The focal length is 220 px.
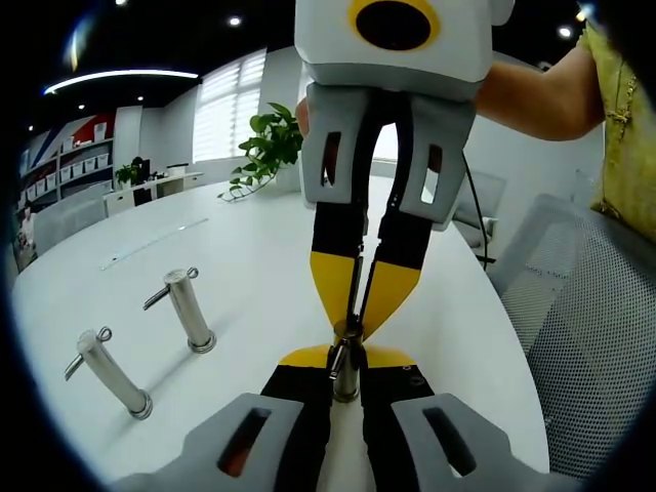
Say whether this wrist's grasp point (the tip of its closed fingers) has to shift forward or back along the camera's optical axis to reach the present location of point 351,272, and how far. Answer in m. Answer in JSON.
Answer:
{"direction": "back", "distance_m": 0.017}

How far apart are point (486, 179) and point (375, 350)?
1889mm

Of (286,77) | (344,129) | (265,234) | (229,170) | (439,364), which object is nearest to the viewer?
(344,129)

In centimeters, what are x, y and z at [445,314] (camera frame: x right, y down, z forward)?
(10.3, 6.5, 19.7)

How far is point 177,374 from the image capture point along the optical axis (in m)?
0.10

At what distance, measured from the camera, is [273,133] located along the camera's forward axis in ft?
2.21

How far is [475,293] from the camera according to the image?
0.23 m

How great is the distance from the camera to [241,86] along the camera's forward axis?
2.35 m

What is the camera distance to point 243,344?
0.478 feet

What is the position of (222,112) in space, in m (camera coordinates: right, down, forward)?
(-1.971, -2.245, 2.596)

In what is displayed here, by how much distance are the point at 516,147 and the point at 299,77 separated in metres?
2.63

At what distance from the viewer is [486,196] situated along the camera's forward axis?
4.761ft

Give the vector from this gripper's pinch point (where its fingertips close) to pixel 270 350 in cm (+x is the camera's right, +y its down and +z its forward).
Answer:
(-6.0, 1.8, 3.1)

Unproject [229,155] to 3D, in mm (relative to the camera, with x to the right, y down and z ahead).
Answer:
(-1803, -1488, 2827)

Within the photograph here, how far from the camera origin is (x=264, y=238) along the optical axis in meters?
0.35

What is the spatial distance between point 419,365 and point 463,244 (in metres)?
0.32

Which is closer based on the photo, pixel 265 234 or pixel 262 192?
pixel 265 234

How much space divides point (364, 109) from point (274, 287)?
19.5 cm

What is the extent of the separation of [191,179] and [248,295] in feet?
10.37

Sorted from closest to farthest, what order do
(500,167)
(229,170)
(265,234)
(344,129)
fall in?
(344,129) → (265,234) → (500,167) → (229,170)

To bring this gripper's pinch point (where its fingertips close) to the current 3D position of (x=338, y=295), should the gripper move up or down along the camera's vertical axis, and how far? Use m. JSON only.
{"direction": "up", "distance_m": 0.037}

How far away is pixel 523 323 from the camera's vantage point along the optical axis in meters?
0.19

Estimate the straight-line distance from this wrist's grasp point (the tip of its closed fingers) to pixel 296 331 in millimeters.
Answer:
68

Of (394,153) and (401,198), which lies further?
(394,153)

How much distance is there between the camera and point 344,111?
0.08 metres

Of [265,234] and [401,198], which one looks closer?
[401,198]

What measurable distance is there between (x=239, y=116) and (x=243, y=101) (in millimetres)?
239
